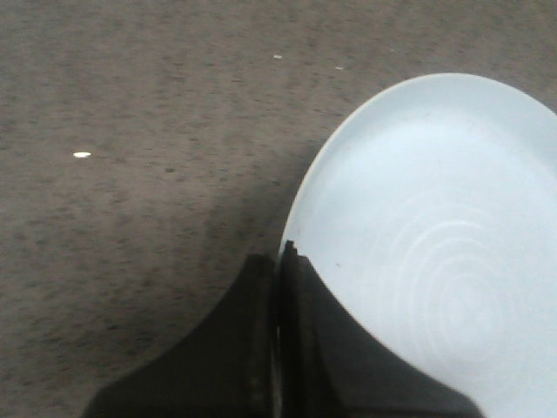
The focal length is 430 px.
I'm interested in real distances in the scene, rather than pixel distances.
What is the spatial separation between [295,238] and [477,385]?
0.099m

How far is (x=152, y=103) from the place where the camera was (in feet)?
0.866

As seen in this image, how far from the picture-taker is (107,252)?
0.726ft

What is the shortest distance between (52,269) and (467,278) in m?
0.194

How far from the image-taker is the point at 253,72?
292 millimetres

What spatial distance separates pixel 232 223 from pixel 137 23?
155 millimetres

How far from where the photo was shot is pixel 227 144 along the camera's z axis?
0.264 metres

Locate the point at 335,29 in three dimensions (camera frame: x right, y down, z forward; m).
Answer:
(0.043, -0.122, 0.325)

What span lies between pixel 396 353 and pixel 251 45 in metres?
0.224

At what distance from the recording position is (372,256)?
0.542 ft

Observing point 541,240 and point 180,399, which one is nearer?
point 180,399

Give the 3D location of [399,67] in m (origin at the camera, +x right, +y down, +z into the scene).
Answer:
(0.091, -0.092, 0.322)

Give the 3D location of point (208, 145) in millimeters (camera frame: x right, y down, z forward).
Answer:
(-43, -27, 260)

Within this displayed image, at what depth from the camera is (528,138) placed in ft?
0.631

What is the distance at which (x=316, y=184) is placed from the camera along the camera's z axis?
15.8 cm

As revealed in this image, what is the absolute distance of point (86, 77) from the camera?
0.262 m

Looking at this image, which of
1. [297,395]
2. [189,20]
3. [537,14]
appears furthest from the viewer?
[537,14]

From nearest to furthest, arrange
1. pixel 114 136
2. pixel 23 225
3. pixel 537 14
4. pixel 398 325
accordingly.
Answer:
pixel 398 325 < pixel 23 225 < pixel 114 136 < pixel 537 14

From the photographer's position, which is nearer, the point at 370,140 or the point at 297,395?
the point at 297,395

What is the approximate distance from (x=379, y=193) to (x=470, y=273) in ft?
0.178

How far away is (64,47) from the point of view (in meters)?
0.268

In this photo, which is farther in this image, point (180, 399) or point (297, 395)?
point (297, 395)

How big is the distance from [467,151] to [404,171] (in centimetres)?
3.5
